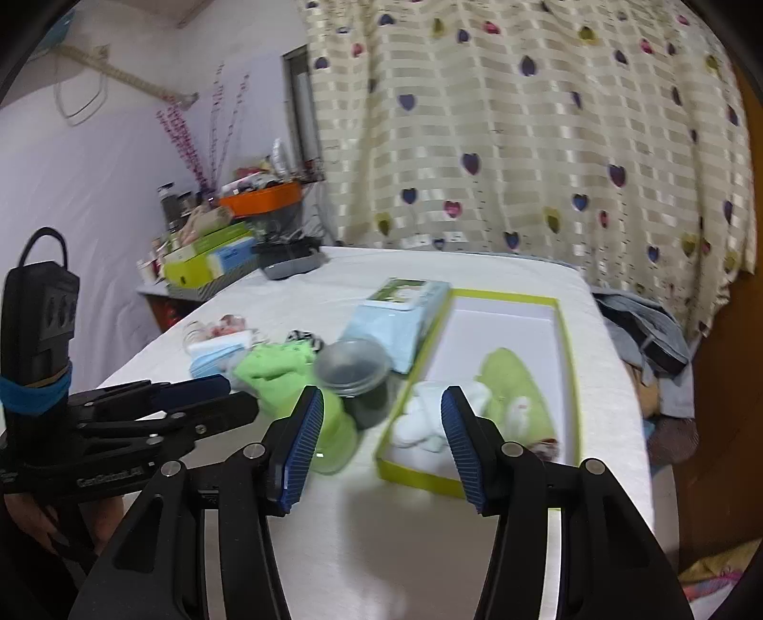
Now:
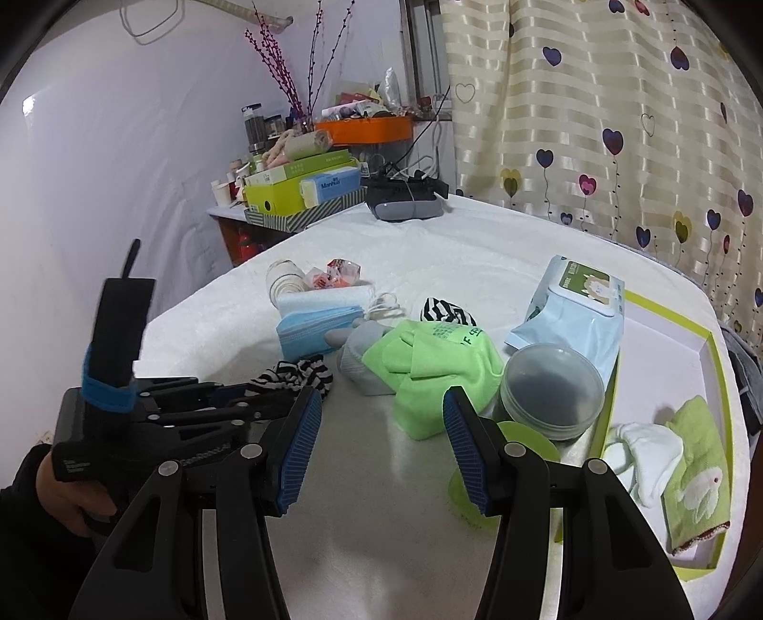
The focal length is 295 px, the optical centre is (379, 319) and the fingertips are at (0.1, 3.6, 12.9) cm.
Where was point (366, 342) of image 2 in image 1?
[237, 362]
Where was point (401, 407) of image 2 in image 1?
[265, 400]
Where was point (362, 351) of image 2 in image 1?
[235, 369]
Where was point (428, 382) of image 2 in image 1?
[275, 380]
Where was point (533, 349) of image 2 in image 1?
[336, 345]
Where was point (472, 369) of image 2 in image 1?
[299, 365]
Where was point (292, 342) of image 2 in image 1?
[199, 374]
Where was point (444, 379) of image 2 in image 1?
[284, 376]
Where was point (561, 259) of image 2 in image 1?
[388, 280]
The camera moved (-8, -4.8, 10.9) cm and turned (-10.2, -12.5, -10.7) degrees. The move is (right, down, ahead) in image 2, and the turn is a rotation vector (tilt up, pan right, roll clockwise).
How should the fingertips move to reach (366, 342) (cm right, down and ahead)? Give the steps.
In image 1: (237, 362)
Lens distortion: too large to triangulate
Depth ≈ 21.7 cm
Right of the camera = (x - centre x) × depth / focal length = (366 - 379) × 21.7 / 295 = -1.0 cm
Down from the camera = (y - centre y) × depth / focal length = (342 - 319) × 21.7 / 295 = 1.7 cm
Offset = (right, down, depth) - fingertips = (-1.0, 1.7, 21.7) - (0.1, 3.6, 12.9) = (-1.1, -1.9, 8.8) cm
Between the fingers? no
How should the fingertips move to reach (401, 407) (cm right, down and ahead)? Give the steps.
In image 1: (265, 400)
Lens distortion: small
Corrected for the turn = (265, 400) rotated by (10.2, 12.5, 10.7) degrees = (329, 328)
Shift in y = 328 - 407 = -79 px
Pixels from centre = 328 - 319 = 9 px
Depth = (focal length × move down - pixels from centre × move ahead) / shift = (295 × (-4.8) - 9 × 10.9) / (-79) = (-1416 - 98.1) / (-79) = -1514.1 / (-79) = 19.2 cm
Right of the camera ≈ 1.5 cm
Down from the camera ≈ 5.9 cm
Offset = (right, down, depth) - fingertips = (1.5, 5.9, 19.2) - (0.1, 3.6, 12.9) = (1.4, 2.3, 6.3) cm
Between the fingers? no
